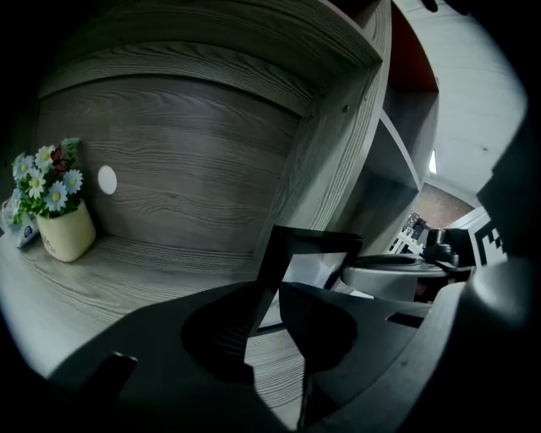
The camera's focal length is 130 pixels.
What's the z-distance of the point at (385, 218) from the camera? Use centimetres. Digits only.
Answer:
24.7
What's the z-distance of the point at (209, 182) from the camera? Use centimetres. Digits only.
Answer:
18.6
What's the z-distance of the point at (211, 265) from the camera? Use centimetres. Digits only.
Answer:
21.0
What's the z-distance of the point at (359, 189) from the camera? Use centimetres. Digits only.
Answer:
29.7
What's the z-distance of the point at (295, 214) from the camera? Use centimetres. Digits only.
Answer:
15.8
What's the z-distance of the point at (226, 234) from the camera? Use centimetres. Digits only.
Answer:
23.7
